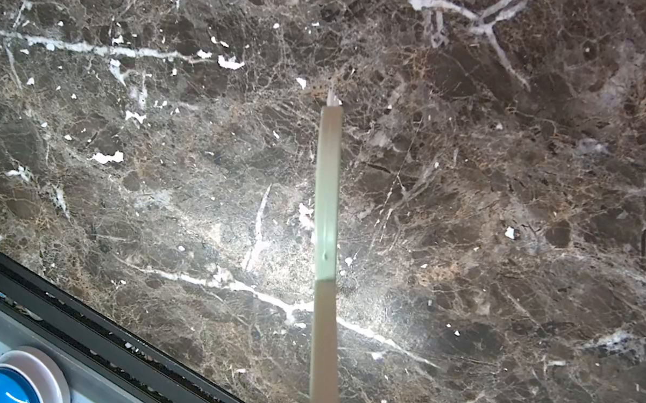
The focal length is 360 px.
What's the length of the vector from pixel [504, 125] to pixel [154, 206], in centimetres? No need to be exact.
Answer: 28 cm.
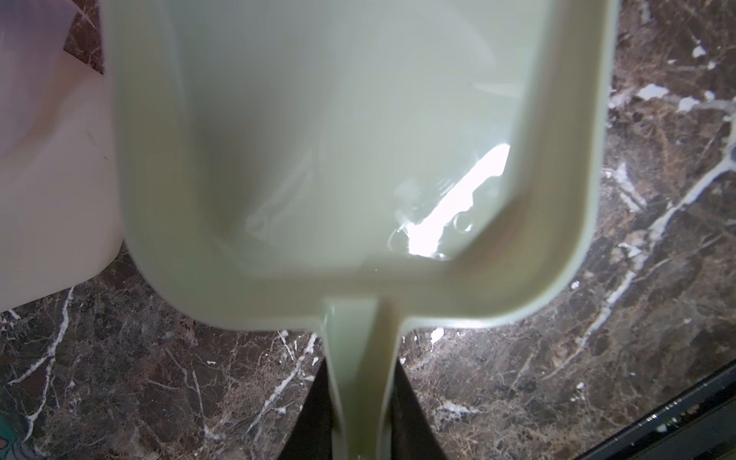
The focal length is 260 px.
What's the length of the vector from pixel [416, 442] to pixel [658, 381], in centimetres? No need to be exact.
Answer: 23 cm.
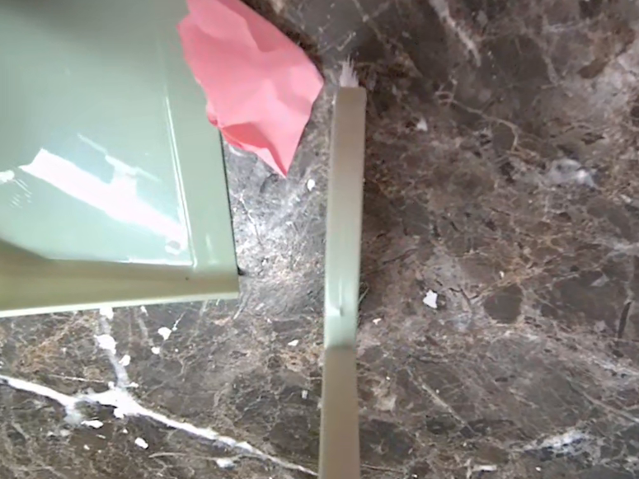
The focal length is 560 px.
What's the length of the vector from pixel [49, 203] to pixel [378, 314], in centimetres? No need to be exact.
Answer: 14 cm.
